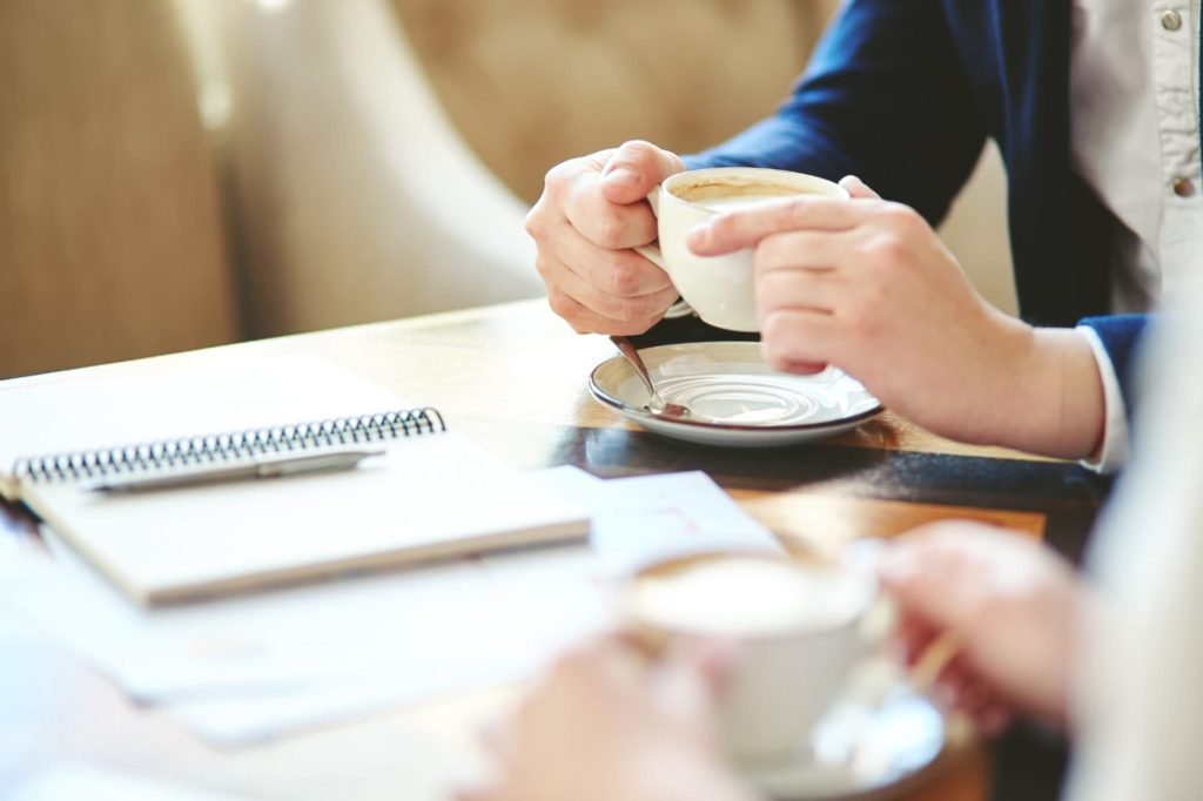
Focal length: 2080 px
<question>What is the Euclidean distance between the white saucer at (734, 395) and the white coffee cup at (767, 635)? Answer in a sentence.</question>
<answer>In the real scene, the white saucer at (734, 395) and the white coffee cup at (767, 635) are separated by 0.405 m, point to point.</answer>
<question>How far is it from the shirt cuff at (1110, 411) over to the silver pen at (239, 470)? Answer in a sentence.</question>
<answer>A straight line from the shirt cuff at (1110, 411) to the silver pen at (239, 470) would be 0.411 m long.</answer>
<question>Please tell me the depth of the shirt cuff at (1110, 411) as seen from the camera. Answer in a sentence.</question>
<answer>Relative to the camera, the shirt cuff at (1110, 411) sits at a depth of 0.990 m.</answer>
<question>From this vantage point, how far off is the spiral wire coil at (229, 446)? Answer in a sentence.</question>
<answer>The depth of the spiral wire coil at (229, 446) is 0.979 m.</answer>
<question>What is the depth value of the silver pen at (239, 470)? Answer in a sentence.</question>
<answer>Along the camera's viewing axis, the silver pen at (239, 470) is 0.952 m out.</answer>
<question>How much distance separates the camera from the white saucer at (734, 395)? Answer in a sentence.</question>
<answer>The z-distance from the camera to the white saucer at (734, 395) is 1.115 m.</answer>
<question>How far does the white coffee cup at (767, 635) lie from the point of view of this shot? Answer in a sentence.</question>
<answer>The camera is separated from the white coffee cup at (767, 635) by 0.719 m.</answer>
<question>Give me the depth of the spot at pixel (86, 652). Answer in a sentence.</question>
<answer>The camera's distance to the spot at pixel (86, 652) comes out to 0.814 m.</answer>
